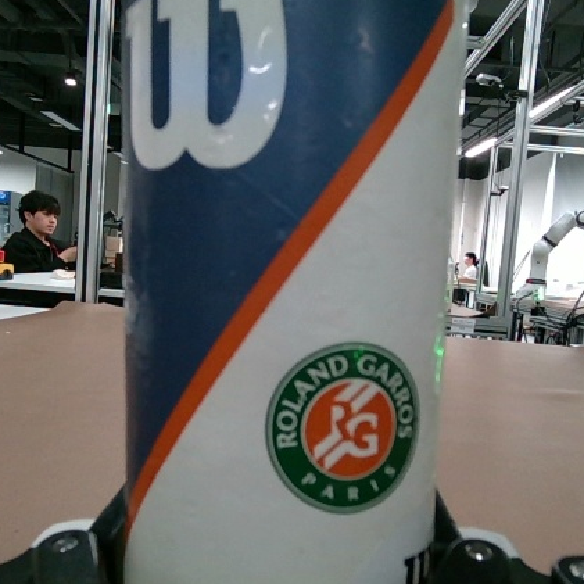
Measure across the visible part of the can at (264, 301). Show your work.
Physical size ≈ 5.6 cm
Endpoints: (126, 301), (441, 301)
Apparent size = 441 − 126 = 315 px
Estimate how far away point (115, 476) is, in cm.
35.0
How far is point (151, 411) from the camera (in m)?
0.09
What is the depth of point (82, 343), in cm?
78.5
